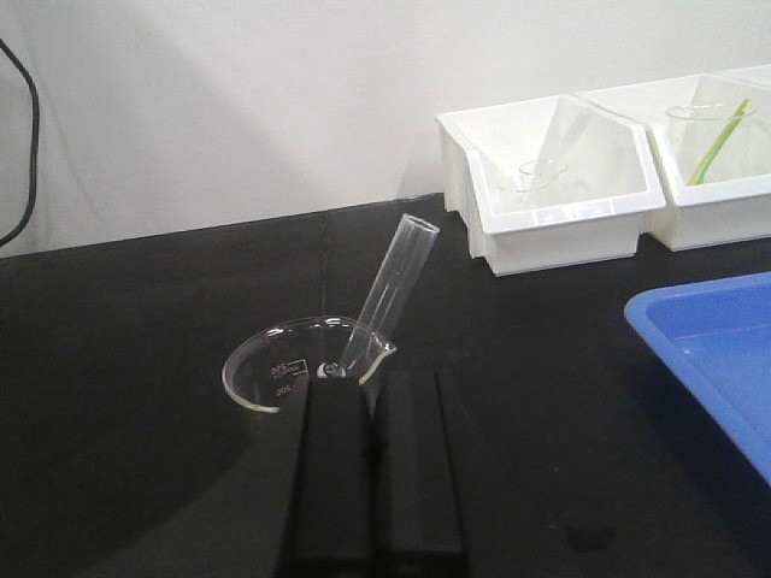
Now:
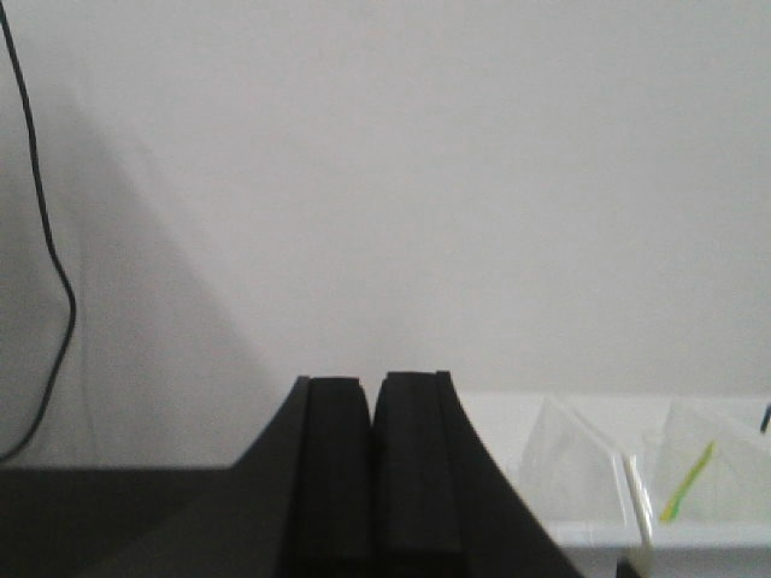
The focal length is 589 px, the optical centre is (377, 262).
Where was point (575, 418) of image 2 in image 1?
[592, 104]
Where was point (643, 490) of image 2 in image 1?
[669, 159]
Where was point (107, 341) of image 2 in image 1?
[80, 114]
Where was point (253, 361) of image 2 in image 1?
[240, 112]
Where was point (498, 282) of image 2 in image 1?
out of view
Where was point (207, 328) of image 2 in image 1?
[181, 82]
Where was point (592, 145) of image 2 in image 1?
out of view
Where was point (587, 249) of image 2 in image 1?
out of view
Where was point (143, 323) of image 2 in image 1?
[111, 88]
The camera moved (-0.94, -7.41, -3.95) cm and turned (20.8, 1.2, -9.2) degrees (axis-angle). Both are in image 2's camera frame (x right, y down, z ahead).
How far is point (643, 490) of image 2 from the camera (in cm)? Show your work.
In image 1: (669, 159)
Lens distortion: small
Without the rotation = (669, 159) rotated by (-20.8, -1.2, 9.2) degrees = (654, 422)
Shift in y = 422 − 490 = -68 px
Pixels from centre = 422 − 262 = 160 px
Depth = (focal length × move down − pixels from centre × move ahead) ÷ shift = (589 × (-7.41) − 160 × (-3.95)) ÷ (-68) = (-4364.49 − (-632)) ÷ (-68) = -3732.49 ÷ (-68) = 54.9 cm
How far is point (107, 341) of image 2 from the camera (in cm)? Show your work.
In image 1: (80, 114)
Lens distortion: small
Without the rotation = (80, 114) rotated by (-20.8, -1.2, 9.2) degrees = (86, 285)
Shift in y = 285 − 341 = -56 px
Pixels from centre = 285 − 262 = 23 px
Depth = (focal length × move down − pixels from centre × move ahead) ÷ shift = (589 × (-7.41) − 23 × (-3.95)) ÷ (-56) = (-4364.49 − (-90.85)) ÷ (-56) = -4273.64 ÷ (-56) = 76.3 cm
